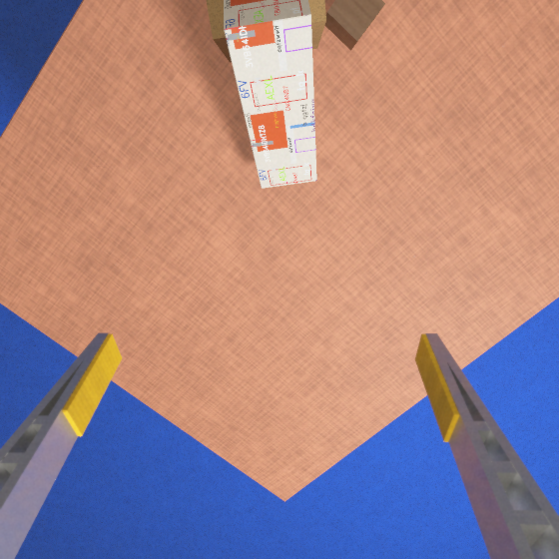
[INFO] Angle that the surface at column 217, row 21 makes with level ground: 0 deg
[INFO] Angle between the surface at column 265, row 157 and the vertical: 48 deg
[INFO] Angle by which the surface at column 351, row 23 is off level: 0 deg
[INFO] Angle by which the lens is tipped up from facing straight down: 21 deg
